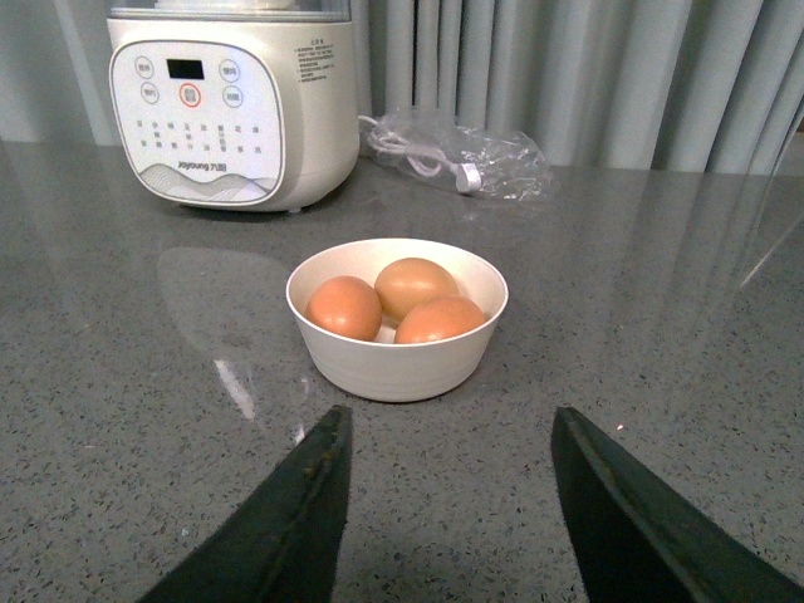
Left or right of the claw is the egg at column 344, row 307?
left
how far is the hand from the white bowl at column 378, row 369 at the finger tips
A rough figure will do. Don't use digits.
five inches
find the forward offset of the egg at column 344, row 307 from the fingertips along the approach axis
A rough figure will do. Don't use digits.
six inches
